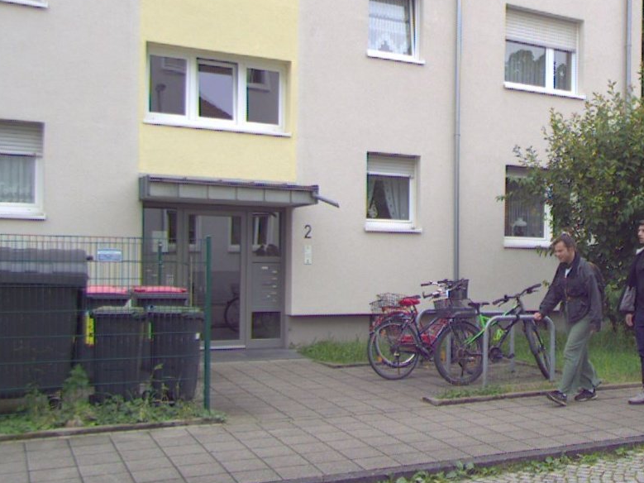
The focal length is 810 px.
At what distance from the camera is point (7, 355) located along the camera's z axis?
731cm

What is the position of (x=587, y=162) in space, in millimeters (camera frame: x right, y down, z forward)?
(3647, -1063, 10815)

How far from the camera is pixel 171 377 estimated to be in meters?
7.54

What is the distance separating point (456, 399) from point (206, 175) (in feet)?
19.8

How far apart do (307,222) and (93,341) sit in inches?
238

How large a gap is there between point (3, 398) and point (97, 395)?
1.43 m

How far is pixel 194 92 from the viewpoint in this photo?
608 inches

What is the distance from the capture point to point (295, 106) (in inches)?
516

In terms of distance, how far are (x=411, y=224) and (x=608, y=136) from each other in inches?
153

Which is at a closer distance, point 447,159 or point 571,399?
point 571,399

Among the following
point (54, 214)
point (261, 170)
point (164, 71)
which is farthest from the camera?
point (164, 71)

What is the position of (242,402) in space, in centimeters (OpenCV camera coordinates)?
(-74, 150, 817)

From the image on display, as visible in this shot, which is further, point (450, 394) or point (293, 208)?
point (293, 208)

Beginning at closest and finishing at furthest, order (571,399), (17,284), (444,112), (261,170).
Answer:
(17,284)
(571,399)
(261,170)
(444,112)

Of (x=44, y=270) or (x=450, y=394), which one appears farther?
(x=450, y=394)

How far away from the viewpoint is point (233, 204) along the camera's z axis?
515 inches

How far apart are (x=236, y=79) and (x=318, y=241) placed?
8.82ft

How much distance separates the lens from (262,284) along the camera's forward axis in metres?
13.2

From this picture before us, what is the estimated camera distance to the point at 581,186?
1114 cm

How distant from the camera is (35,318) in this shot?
737 cm

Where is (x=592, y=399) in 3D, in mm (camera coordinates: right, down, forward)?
(2790, 1570, 8073)

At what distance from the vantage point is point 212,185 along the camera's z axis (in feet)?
38.2

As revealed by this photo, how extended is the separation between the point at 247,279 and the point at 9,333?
19.9 ft
